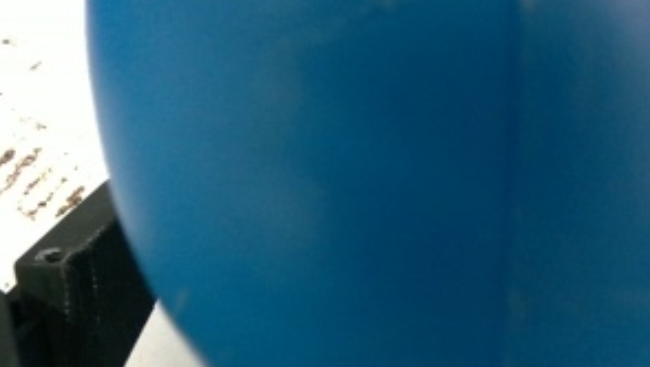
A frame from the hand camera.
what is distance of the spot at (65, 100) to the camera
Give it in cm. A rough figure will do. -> 23 centimetres
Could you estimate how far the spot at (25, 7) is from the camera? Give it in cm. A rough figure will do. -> 27 centimetres
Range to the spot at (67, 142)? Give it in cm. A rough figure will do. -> 22 centimetres
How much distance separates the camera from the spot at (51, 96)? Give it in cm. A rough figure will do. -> 24 centimetres
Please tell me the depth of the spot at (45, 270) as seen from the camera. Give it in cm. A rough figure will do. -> 7 centimetres
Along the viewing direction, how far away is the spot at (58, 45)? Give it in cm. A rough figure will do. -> 26 centimetres
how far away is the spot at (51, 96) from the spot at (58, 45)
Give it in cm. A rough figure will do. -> 4 centimetres
